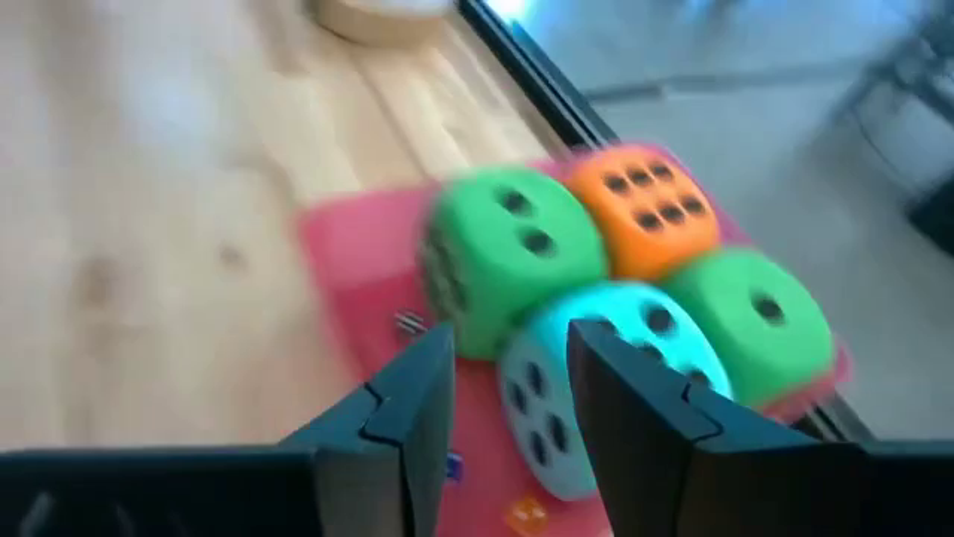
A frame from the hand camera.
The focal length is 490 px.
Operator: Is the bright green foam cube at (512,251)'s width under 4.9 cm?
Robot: No.
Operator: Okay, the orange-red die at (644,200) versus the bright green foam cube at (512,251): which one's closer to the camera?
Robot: bright green foam cube
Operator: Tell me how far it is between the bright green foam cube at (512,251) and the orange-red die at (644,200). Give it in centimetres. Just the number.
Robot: 9.4
